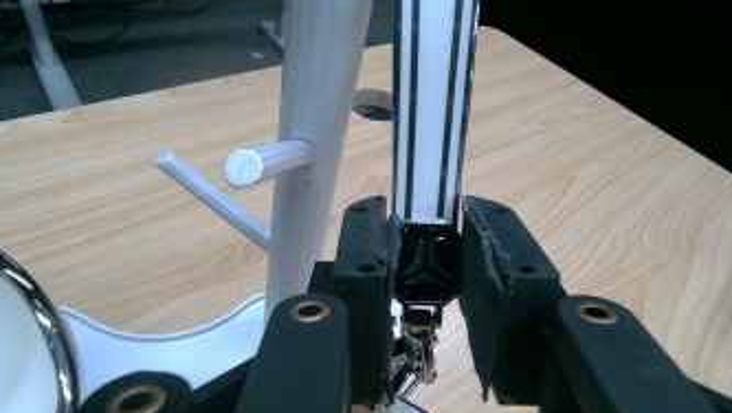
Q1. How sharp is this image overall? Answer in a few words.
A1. Slightly soft and grainy

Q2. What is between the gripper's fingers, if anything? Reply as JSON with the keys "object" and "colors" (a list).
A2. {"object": "striped strap with a metal clip", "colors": ["black", "white"]}

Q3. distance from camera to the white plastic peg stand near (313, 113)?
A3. Maybe 5.0 inches.

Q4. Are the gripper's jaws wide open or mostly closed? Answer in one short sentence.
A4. The jaws are mostly closed, with a narrow gap between them.

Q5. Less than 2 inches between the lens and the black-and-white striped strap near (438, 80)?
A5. no

